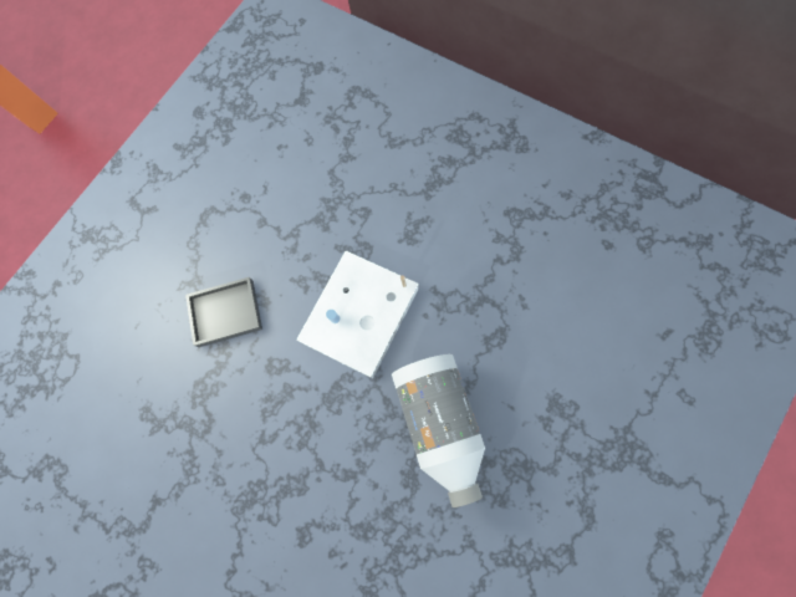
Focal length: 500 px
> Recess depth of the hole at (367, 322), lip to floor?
About 0.006 metres
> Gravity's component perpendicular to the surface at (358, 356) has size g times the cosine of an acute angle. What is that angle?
About 0°
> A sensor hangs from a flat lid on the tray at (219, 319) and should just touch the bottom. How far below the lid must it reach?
About 0.010 metres
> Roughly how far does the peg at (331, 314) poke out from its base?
About 0.021 metres
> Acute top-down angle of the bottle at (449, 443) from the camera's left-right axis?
About 73°
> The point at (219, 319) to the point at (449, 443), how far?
About 0.301 metres
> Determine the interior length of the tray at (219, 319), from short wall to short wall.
About 0.070 metres
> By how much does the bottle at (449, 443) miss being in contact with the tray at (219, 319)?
About 0.164 metres
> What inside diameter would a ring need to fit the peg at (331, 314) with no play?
About 0.012 metres
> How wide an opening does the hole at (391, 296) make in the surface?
About 0.011 metres
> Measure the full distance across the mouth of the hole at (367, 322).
About 0.017 metres
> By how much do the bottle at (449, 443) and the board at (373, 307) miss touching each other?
About 0.025 metres
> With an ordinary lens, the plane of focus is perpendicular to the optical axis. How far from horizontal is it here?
About 17°
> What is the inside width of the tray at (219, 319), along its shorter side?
About 0.055 metres
